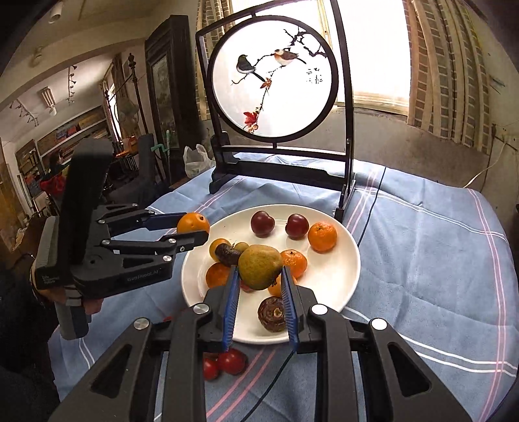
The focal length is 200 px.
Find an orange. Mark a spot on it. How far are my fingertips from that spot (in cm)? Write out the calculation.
Where the fingertips would meet: pixel (262, 275), depth ≈ 12.9 cm
Orange: pixel (193, 222), depth ≈ 20.8 cm
Ahead = object depth - fingertip depth = 20.8 - 12.9 = 7.9 cm
Right of the fingertips ≈ -7.4 cm
Down from the fingertips ≈ -3.4 cm
Total distance = sqrt(ahead^2 + right^2 + down^2) = sqrt(7.9^2 + (-7.4)^2 + (-3.4)^2) = 11.3 cm
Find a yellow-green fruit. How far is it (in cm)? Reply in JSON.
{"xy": [259, 266], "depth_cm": 11.0}
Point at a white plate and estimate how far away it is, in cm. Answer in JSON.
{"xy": [337, 279], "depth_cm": 24.8}
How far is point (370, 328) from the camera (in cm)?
6.2
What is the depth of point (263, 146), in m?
0.45
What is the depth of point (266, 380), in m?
0.17
